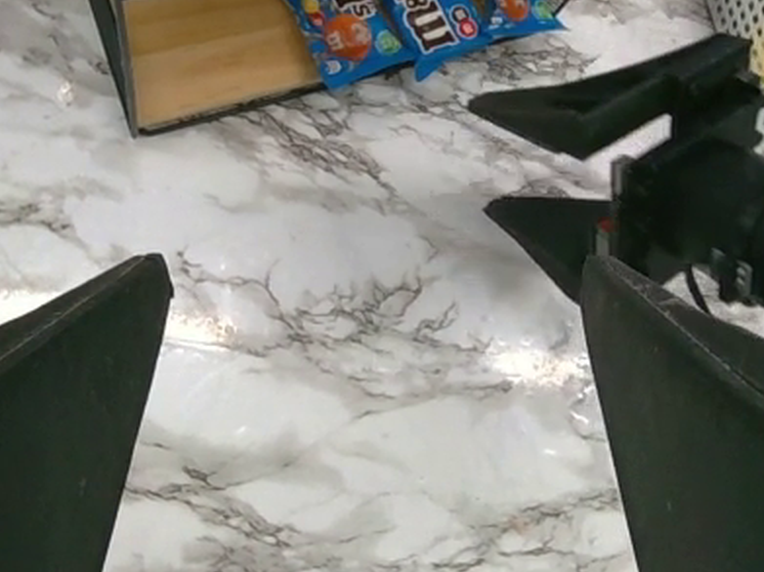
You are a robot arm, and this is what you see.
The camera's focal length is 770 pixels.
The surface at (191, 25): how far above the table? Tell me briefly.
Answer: Its height is 0.016 m.
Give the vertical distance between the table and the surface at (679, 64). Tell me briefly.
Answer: It's 0.199 m up.
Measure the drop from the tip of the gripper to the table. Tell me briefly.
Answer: The tips are 0.314 m up.
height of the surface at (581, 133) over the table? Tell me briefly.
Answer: Its height is 0.192 m.
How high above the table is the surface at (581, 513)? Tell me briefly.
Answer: Its height is 0.000 m.
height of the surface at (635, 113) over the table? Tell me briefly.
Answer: Its height is 0.191 m.
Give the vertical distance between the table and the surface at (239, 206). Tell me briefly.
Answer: It's 0.000 m up.
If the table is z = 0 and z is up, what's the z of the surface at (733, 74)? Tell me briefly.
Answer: It's 0.199 m up.
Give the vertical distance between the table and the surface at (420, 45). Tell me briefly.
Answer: Its height is 0.033 m.
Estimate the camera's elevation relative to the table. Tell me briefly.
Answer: The camera is at 0.458 m.
